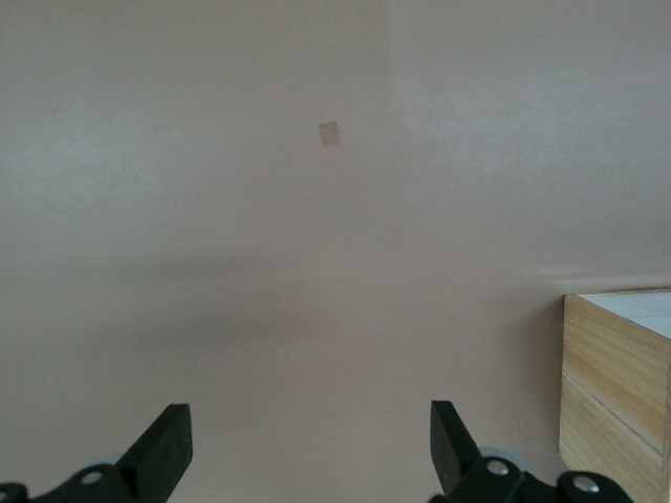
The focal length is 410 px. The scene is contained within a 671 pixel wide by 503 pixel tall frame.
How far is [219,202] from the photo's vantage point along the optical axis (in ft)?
1.836

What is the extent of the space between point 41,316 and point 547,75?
0.784 m

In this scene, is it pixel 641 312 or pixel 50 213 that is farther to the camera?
pixel 50 213

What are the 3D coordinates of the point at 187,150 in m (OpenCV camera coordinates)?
(-0.205, -0.143, 0.548)

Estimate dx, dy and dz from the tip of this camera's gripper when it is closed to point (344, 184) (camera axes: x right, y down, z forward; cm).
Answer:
(1.8, -15.9, 38.7)

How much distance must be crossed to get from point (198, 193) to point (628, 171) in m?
0.582

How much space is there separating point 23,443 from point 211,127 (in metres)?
0.576

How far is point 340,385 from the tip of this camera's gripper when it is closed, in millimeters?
459

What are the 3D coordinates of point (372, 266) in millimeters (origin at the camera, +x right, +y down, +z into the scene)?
(47, 15, 571)

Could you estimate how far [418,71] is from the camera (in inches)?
20.62

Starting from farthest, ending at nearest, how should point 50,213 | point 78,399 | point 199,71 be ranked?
1. point 78,399
2. point 50,213
3. point 199,71

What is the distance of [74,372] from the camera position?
610mm

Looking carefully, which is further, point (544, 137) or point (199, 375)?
point (199, 375)

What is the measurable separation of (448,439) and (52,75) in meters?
0.654

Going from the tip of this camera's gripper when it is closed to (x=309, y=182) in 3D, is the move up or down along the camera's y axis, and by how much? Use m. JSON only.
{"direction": "up", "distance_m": 0.162}

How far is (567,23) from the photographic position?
20.07 inches

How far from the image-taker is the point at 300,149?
0.545 metres

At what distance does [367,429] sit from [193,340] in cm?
29.4

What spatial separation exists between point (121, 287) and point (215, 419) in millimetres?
243

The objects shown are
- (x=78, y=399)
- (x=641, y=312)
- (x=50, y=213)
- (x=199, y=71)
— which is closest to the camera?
(x=641, y=312)

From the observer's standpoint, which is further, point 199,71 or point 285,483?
point 285,483

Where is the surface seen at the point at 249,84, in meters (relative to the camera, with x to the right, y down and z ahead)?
(-0.118, -0.226, 0.532)

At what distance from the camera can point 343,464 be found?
0.628m

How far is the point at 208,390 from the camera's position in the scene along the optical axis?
61.0 cm

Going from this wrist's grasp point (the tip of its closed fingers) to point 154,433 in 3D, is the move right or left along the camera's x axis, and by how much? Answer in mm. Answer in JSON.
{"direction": "left", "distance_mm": 48}

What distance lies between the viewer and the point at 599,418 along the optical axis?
51.3 cm

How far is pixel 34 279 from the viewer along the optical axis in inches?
23.04
